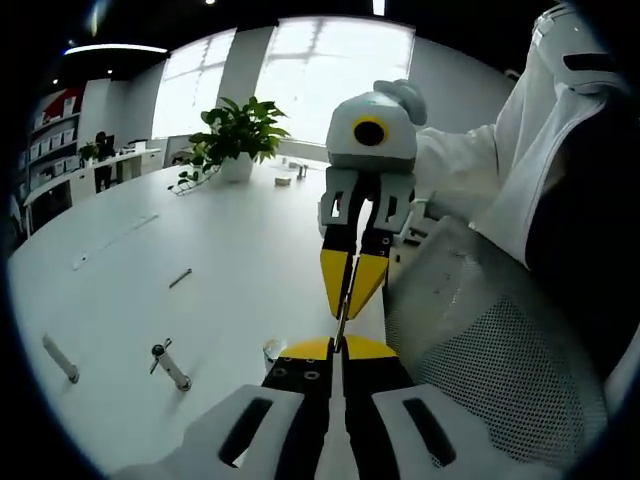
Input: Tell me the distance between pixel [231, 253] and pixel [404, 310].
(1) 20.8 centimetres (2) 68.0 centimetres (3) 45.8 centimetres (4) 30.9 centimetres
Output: 4
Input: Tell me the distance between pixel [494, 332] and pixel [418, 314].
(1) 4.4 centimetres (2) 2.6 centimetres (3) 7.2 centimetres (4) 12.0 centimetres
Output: 4
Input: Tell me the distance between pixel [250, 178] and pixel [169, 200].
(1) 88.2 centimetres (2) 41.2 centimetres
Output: 2
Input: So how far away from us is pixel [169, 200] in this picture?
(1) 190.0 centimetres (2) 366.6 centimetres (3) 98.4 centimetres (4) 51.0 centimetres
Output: 4
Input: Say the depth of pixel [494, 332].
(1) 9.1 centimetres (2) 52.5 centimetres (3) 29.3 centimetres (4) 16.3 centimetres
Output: 4
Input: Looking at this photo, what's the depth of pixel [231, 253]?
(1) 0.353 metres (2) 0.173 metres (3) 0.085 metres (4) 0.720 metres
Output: 1
